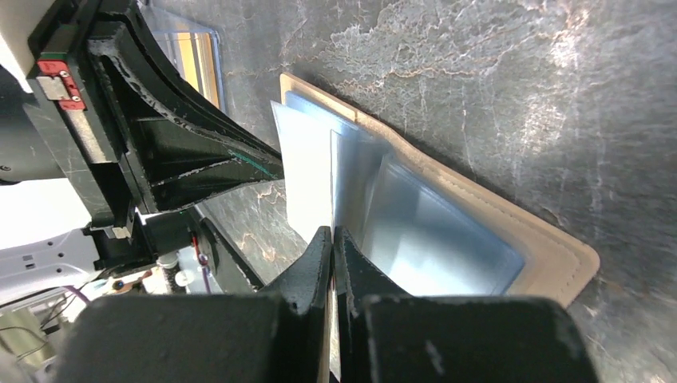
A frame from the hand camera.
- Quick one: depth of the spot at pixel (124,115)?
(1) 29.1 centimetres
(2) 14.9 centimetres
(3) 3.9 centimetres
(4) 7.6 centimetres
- 2
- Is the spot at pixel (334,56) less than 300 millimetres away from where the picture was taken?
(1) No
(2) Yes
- 2
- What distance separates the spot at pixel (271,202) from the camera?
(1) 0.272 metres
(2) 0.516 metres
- 1
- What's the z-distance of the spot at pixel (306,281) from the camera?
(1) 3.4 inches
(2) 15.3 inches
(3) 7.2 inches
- 1
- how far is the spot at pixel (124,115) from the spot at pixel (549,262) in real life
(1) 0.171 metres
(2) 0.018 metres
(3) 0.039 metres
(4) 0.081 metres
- 1
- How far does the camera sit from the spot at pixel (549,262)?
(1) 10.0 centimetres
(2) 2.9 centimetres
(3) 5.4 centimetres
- 1
